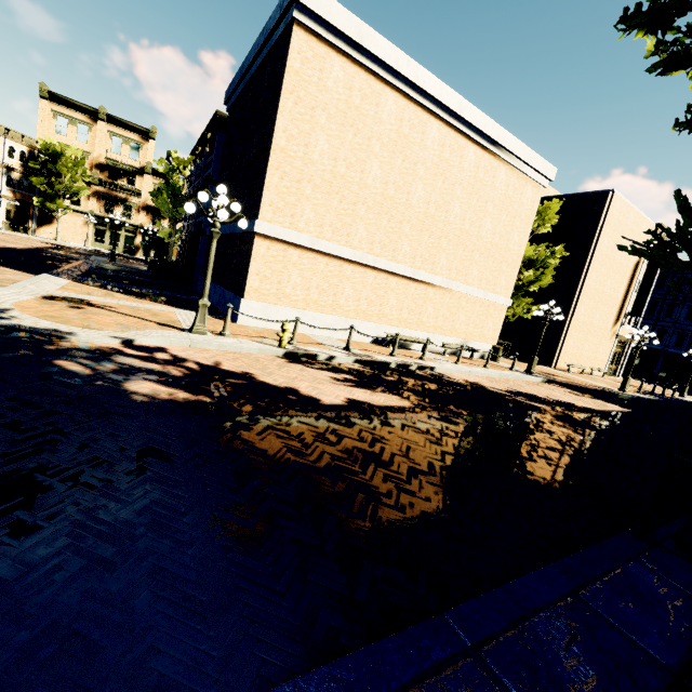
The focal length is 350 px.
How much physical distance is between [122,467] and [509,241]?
1920cm

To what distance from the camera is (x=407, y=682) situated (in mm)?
1832

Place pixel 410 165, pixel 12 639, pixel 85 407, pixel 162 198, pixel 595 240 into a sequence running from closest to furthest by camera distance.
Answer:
pixel 12 639 → pixel 85 407 → pixel 410 165 → pixel 595 240 → pixel 162 198

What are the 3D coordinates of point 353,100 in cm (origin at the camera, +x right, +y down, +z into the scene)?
(24, -852, 1198)

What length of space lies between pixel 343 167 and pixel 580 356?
22238mm

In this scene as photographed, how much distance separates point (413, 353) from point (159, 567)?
1332cm

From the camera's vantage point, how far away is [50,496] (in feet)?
8.86

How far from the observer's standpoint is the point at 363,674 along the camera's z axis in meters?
1.82

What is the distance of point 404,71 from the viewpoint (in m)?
12.4

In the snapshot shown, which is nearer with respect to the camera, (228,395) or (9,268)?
(228,395)

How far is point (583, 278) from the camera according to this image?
74.7ft

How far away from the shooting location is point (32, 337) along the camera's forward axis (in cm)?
616

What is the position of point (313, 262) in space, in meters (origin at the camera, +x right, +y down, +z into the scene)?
(-1.21, -3.09, 12.74)

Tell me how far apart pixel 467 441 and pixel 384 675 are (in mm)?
4647

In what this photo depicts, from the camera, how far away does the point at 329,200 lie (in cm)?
1246

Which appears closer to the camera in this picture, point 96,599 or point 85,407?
point 96,599

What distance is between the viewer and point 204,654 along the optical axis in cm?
188

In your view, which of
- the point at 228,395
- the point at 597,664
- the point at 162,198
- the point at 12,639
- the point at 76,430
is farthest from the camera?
the point at 162,198

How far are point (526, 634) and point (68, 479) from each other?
3.69 m

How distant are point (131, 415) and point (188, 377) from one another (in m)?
1.77

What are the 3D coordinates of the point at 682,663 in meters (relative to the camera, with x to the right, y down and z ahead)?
(2.30, 2.16, 2.36)

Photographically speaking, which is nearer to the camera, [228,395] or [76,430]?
[76,430]

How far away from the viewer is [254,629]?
6.77 ft
